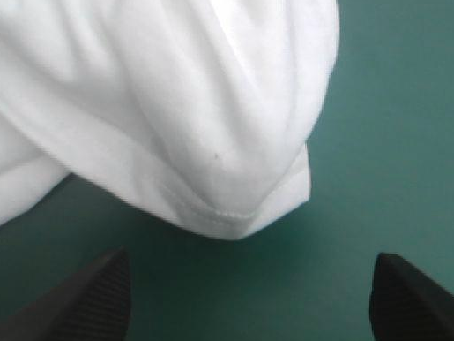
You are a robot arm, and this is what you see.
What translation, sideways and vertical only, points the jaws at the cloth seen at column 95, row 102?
5.5 cm left, then 4.1 cm up.

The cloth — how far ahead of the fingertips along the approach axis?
4.9 cm.

